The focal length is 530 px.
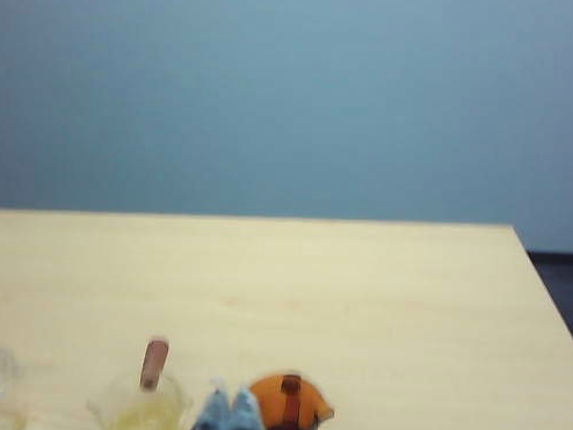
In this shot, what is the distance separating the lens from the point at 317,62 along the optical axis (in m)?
1.72

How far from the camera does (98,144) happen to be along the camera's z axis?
1.92m

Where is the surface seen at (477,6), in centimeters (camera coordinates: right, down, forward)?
(58.8, -64.3, 161.8)

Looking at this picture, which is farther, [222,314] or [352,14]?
[352,14]

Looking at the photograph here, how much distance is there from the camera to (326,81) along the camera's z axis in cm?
175.0

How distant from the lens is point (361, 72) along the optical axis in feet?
5.68

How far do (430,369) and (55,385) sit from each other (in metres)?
0.34

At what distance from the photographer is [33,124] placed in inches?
75.00

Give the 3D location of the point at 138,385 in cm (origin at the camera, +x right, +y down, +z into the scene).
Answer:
(-12.6, 14.5, 45.4)

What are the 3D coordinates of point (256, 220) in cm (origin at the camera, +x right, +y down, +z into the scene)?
(-4.2, 0.8, 75.2)

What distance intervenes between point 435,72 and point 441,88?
0.06 m

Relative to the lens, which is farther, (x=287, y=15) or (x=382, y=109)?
(x=382, y=109)

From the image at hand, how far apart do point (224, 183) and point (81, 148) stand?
538 mm

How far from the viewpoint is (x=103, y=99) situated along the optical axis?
182.6cm

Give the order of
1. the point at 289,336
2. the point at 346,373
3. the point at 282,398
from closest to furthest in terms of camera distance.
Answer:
the point at 282,398
the point at 346,373
the point at 289,336

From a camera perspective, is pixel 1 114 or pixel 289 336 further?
pixel 1 114

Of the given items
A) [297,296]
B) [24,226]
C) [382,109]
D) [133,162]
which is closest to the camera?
[297,296]

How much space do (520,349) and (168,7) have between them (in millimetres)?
1495

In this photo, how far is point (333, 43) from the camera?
1.68 meters

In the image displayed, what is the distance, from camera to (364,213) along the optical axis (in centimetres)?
202.1

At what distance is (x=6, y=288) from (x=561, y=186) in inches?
73.47

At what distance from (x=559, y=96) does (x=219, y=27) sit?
3.750ft

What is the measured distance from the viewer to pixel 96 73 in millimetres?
1781
